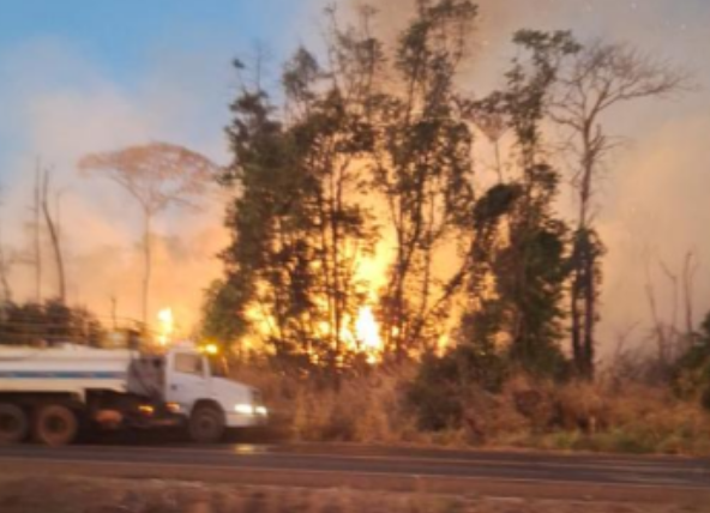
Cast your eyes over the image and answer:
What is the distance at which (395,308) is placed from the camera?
32146 mm

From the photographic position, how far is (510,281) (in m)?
32.0

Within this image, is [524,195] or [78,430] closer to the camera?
[78,430]

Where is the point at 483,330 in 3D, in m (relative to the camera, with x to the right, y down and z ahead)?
(3.46, 1.98, 31.57)

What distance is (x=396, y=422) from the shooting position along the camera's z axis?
27666 mm

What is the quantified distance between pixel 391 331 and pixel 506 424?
214 inches

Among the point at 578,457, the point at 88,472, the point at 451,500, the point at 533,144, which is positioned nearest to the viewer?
the point at 451,500

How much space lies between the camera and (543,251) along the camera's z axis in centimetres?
3076

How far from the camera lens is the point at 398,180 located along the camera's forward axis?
3272 cm

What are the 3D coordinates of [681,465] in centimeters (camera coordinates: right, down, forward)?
(572, 366, 2055)

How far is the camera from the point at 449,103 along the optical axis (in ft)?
104

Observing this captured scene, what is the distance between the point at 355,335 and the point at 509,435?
20.6 ft

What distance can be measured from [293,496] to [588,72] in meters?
16.5

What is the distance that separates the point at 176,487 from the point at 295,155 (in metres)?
18.8

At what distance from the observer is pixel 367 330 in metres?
31.8

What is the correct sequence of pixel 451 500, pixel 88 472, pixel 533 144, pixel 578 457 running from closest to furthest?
pixel 451 500
pixel 88 472
pixel 578 457
pixel 533 144

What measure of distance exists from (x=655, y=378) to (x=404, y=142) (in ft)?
30.7

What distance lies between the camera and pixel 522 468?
19426 millimetres

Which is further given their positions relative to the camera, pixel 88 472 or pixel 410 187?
pixel 410 187

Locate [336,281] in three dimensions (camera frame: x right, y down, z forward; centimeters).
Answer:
(-51, 68, 3250)

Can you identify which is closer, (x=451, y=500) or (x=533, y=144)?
(x=451, y=500)

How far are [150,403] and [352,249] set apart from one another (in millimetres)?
9732

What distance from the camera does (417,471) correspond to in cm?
1781
